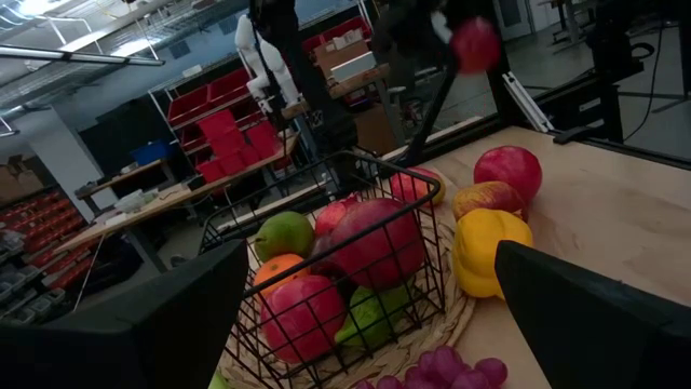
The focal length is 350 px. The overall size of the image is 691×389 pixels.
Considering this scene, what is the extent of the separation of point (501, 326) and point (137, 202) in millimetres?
2820

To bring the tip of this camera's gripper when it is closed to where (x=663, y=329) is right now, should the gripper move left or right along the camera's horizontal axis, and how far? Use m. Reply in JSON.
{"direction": "right", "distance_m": 0.043}

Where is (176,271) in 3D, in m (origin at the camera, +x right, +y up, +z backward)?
(-0.040, -0.017, -0.080)

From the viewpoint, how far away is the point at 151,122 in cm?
445.0

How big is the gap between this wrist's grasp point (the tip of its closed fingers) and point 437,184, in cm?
22.4

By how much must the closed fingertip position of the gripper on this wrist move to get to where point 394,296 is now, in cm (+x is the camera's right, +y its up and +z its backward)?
(3.3, -7.2, -21.3)

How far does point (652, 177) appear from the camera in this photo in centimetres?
39.5

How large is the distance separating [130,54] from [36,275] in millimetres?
2845

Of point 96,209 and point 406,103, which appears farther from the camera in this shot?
point 96,209

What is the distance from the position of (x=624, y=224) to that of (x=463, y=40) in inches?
10.35

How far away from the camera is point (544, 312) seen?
3.40 inches

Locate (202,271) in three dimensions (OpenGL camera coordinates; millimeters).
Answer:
(-33, -17, -80)

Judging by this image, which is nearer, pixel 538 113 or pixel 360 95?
pixel 538 113

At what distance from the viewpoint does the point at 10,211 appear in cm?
365.3

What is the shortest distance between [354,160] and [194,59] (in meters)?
4.707

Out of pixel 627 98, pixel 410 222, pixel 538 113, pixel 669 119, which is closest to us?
pixel 410 222

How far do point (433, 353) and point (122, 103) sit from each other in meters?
5.504

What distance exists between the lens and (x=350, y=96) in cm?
294.4

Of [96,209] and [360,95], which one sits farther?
[96,209]

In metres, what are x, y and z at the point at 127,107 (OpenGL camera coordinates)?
(-2.804, 1.153, -4.409)

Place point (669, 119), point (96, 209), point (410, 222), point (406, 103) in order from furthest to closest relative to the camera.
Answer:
point (96, 209)
point (406, 103)
point (669, 119)
point (410, 222)

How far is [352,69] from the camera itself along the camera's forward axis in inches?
95.24

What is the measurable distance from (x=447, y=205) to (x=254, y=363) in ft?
1.119

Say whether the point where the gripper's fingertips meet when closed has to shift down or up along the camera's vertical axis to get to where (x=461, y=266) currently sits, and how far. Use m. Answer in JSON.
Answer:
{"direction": "down", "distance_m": 0.044}

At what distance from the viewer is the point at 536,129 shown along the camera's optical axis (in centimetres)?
67.0

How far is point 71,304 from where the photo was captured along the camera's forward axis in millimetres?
3570

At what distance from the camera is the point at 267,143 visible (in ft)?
7.334
